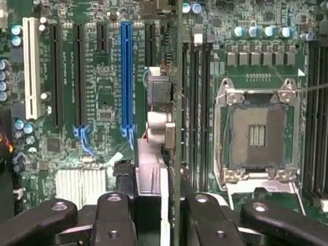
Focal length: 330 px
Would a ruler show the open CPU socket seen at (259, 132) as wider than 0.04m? Yep
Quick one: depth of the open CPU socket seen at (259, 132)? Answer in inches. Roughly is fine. Maybe 11in.
